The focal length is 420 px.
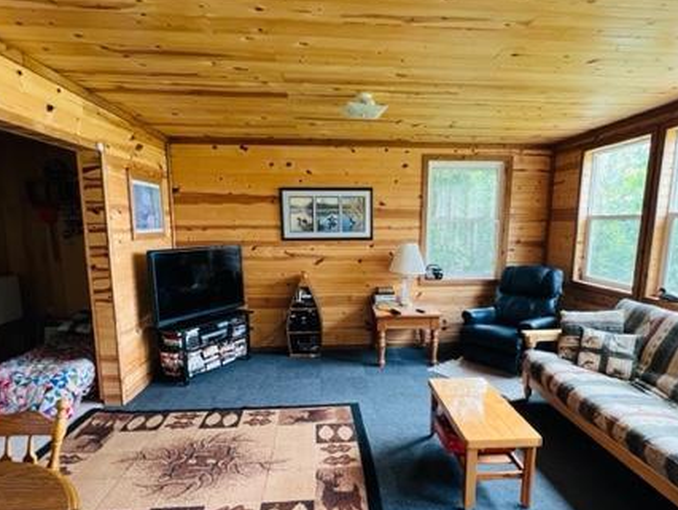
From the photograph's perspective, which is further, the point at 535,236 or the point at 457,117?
the point at 535,236

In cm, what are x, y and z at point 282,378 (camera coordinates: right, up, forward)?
(-53, -119, 391)

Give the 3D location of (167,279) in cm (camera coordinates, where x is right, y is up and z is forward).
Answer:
(-151, -24, 380)

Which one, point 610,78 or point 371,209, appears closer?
point 610,78

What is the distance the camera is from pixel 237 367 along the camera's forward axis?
4.26 meters

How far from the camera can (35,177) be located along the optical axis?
448 cm

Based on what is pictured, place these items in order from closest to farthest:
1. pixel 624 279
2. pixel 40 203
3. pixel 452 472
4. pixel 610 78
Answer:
pixel 452 472, pixel 610 78, pixel 624 279, pixel 40 203

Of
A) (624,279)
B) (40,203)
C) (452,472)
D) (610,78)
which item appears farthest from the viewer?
(40,203)

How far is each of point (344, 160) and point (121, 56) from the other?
8.28 ft

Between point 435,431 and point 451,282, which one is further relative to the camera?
point 451,282

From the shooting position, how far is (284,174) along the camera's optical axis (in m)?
4.66

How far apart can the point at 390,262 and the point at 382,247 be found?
19cm

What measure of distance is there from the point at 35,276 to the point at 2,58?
2.87 meters

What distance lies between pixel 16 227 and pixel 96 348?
2032mm

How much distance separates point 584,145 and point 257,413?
13.3ft

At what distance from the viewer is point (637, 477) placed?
2.23 m

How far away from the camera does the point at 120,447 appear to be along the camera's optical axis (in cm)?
267

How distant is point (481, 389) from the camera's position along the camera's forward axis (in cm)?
259

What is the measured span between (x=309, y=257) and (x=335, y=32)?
2822 millimetres

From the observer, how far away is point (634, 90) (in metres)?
2.95

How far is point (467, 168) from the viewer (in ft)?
15.8

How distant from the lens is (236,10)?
77.7 inches

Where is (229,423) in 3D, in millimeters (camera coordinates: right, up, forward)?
(-788, -1237, 2985)
